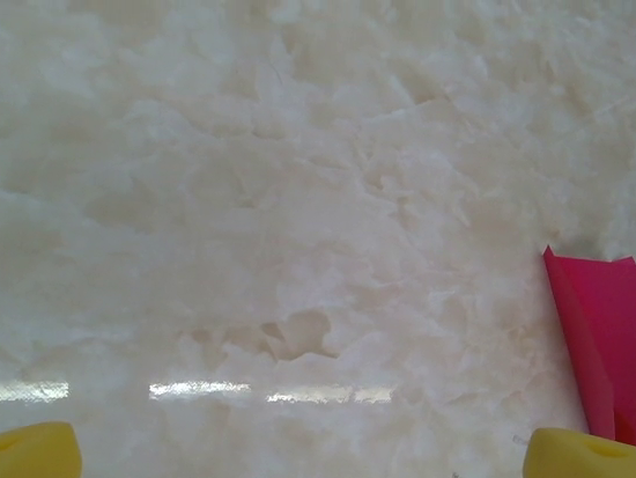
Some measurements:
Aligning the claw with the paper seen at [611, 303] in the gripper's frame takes 205 mm to the right and 73 mm down.
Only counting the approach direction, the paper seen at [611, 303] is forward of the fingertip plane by 195 mm.
